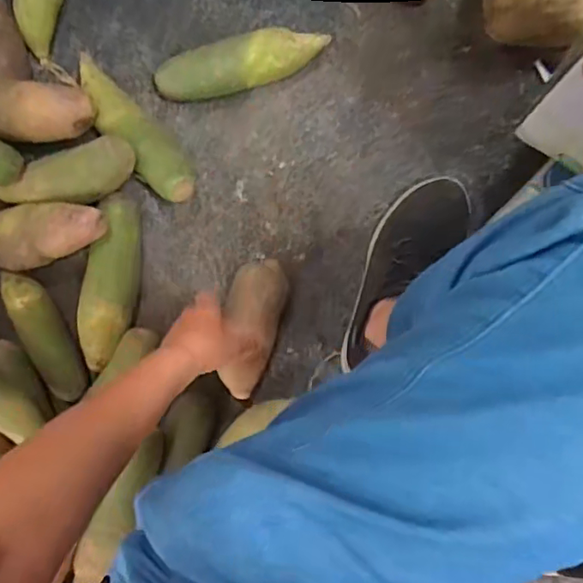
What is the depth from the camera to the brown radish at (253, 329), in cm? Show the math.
Opposite edges: (272, 258), (234, 397)
True size parallel to the image plane ≈ 16.5 cm
Apparent size = sqrt((272 - 234)^2 + (397 - 258)^2) = 144 px
Focal length ≈ 550 px
Depth = focal length * true size / apparent size = 550 * 16.5 / 144 = 63.0 cm
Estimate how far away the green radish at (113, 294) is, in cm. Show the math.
Opposite edges: (128, 199), (94, 373)
True size parallel to the image plane ≈ 21.6 cm
Apparent size = sqrt((128 - 94)^2 + (373 - 199)^2) = 177 px
Depth = focal length * true size / apparent size = 550 * 21.6 / 177 = 67.1 cm
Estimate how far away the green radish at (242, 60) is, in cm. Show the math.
Opposite edges: (154, 84), (331, 37)
True size parallel to the image plane ≈ 21.3 cm
Apparent size = sqrt((331 - 154)^2 + (84 - 37)^2) = 183 px
Depth = focal length * true size / apparent size = 550 * 21.3 / 183 = 64.0 cm
